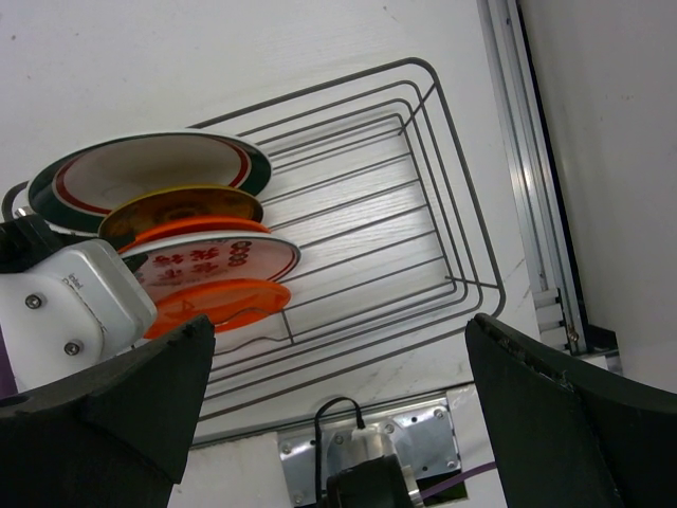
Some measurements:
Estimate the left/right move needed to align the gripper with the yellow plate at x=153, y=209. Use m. Left by 0.162 m.
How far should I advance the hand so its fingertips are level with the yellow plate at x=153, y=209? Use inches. Roughly 7.5 in.
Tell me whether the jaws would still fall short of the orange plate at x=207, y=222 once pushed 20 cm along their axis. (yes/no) No.
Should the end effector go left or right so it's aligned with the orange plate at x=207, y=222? Left.
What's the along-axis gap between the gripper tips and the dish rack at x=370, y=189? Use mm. Roughly 293 mm.
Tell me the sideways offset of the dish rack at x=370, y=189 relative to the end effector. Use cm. Right by 3.6 cm.
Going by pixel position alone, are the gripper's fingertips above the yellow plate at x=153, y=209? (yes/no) No.
